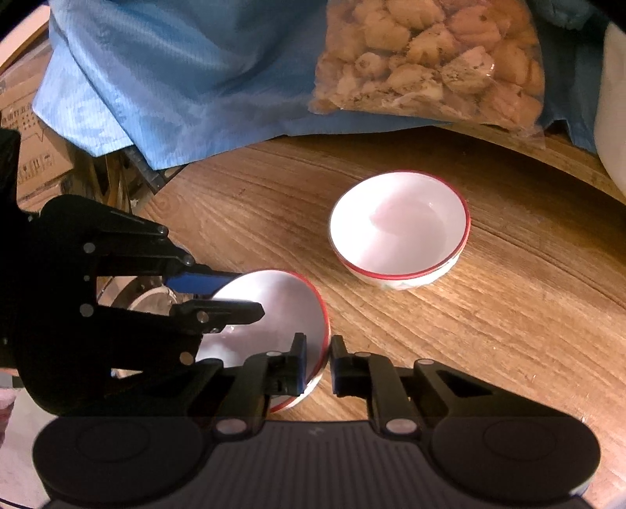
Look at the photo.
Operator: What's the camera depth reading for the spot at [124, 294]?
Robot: About 24.3 cm.
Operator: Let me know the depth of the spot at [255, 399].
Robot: About 6.8 cm from the camera.
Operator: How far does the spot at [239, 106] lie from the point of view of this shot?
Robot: About 33.4 cm from the camera.
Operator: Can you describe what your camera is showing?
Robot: A black gripper is at a white bowl with a red rim on a wooden surface, with a similar bowl nearby and a blue cloth and a clear bag of tan, lumpy pieces behind.
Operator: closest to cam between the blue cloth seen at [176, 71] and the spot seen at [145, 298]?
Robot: The spot seen at [145, 298] is the nearer one.
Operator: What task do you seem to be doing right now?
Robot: I seem to be handling one of two bowls with the gripper, perhaps to move or stack it.
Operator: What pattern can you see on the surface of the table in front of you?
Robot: Wood grain
